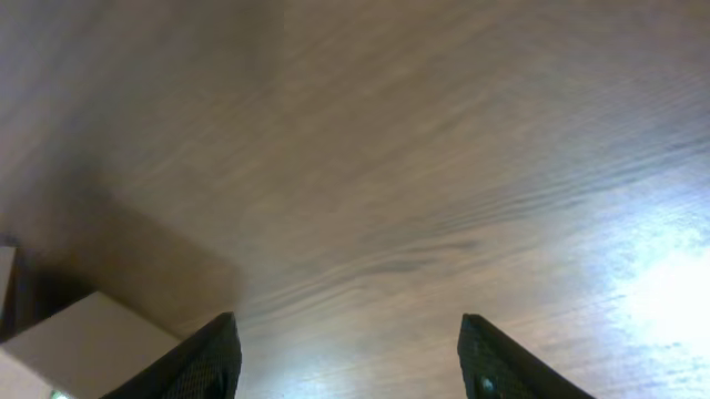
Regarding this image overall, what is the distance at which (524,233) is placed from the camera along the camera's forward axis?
10.15 inches

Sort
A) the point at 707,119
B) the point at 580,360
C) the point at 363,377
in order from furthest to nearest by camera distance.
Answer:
1. the point at 363,377
2. the point at 580,360
3. the point at 707,119

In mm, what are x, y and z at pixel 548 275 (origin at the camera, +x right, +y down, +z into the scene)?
(144, 57, 262)

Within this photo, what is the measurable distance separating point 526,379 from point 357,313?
26.8cm

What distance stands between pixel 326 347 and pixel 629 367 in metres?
0.243

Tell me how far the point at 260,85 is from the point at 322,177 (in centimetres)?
8.7

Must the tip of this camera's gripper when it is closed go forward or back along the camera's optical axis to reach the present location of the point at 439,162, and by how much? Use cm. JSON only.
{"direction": "forward", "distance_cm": 16.5}

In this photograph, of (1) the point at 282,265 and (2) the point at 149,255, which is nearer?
(1) the point at 282,265

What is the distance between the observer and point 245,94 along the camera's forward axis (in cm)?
28.7

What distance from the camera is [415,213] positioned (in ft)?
0.906

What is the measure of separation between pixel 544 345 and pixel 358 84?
0.245 meters

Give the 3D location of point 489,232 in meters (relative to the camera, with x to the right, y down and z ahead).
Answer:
(0.102, 0.025, 0.264)

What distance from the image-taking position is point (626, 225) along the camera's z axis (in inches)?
9.35

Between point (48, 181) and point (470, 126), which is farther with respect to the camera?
point (48, 181)

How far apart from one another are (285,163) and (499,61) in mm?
174

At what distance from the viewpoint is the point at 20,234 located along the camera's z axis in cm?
42.3

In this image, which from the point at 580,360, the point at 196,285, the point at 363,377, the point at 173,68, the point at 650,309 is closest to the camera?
the point at 650,309

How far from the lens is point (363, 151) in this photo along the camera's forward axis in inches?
10.78

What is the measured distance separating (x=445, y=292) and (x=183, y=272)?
0.844ft

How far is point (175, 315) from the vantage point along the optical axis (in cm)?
38.6

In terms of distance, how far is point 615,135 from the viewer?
22.4 cm

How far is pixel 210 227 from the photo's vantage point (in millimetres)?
338

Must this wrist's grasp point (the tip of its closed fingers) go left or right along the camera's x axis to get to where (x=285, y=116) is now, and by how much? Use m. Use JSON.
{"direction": "left", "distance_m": 0.052}

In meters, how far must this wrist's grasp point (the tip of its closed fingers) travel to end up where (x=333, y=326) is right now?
0.250

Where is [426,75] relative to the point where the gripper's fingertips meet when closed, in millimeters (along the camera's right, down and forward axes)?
(51, -118, 151)

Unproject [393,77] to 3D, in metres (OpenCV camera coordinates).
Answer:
(0.029, -0.085, 0.252)

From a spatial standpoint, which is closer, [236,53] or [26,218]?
[236,53]
